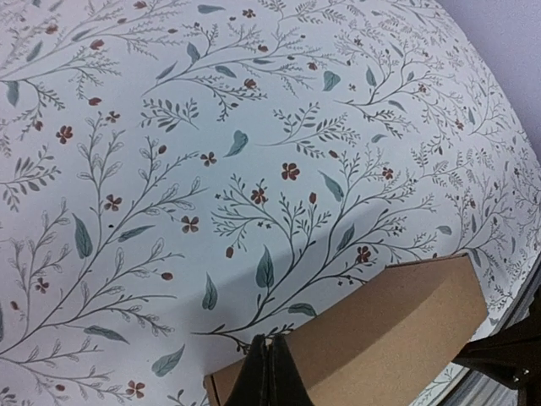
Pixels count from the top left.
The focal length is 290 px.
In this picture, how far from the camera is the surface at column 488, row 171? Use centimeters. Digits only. 32.9
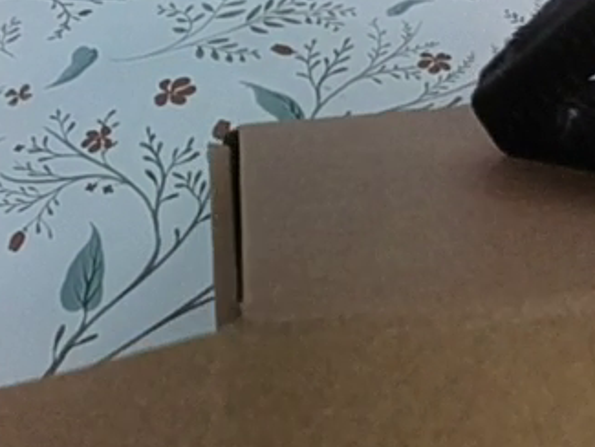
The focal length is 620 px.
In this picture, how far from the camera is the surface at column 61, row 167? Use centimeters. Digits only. 21.5
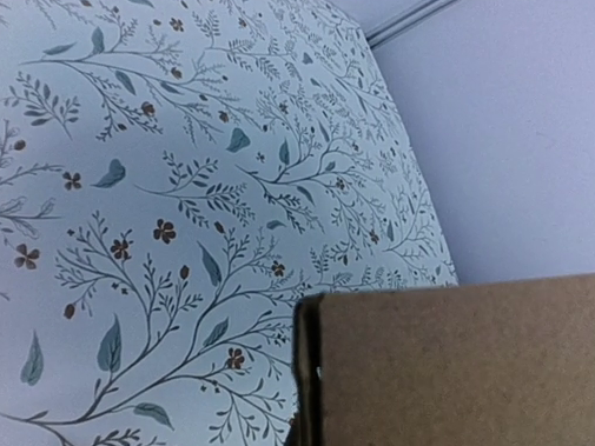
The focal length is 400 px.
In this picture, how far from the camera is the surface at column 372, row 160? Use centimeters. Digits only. 54.4
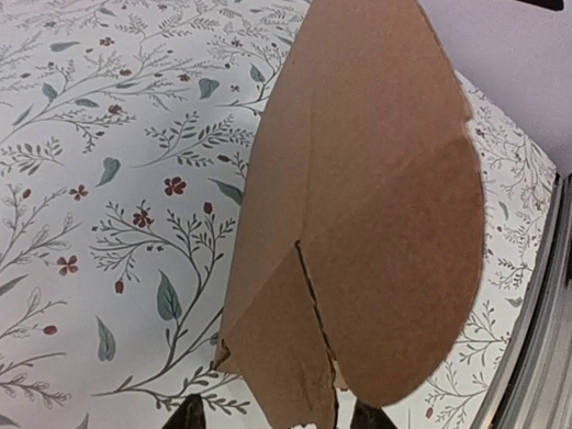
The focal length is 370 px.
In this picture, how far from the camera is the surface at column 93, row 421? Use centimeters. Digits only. 15.8
